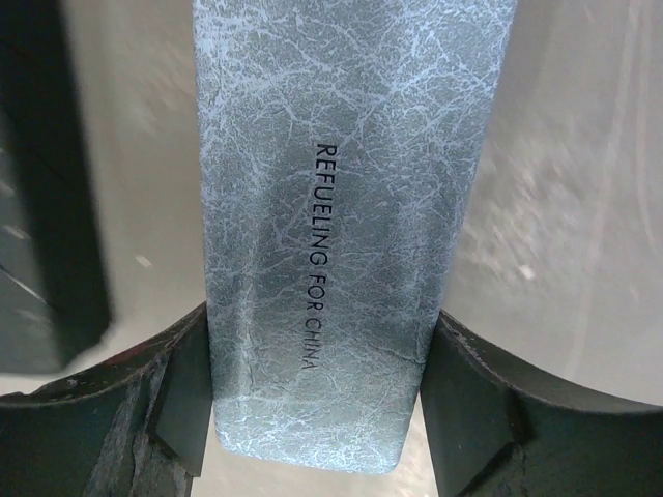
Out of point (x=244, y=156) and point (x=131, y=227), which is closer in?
point (x=244, y=156)
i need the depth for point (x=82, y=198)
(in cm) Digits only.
14.2
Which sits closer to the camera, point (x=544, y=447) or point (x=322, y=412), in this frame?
point (x=544, y=447)
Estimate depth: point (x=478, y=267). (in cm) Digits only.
14.1
